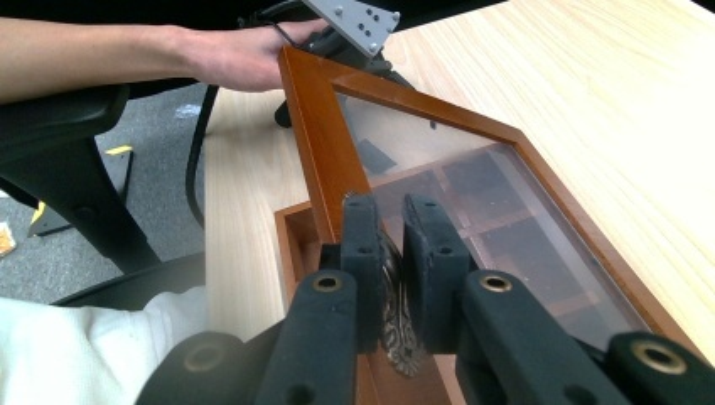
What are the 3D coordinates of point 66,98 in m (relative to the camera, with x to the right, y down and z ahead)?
(-0.262, -0.093, 0.328)

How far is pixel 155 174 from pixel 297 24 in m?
1.327

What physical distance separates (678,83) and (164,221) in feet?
4.483

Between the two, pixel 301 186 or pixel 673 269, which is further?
pixel 301 186

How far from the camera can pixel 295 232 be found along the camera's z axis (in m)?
0.285

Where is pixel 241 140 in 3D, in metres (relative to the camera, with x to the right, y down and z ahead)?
(-0.129, -0.069, 0.412)

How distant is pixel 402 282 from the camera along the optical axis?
9.6 cm

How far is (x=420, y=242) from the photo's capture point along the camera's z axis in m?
0.083

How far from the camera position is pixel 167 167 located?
143.5cm

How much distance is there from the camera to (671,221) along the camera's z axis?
284mm

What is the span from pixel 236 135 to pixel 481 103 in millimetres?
273

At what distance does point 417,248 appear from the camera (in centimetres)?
8.5

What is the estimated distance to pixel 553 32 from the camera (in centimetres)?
43.8

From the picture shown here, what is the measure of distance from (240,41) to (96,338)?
31.7 centimetres

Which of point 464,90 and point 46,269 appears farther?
point 46,269

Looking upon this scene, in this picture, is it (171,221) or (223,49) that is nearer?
(223,49)

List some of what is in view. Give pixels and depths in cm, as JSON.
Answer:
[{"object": "ornate metal latch", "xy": [395, 333], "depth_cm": 9.3}]

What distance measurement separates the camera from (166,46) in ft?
1.011
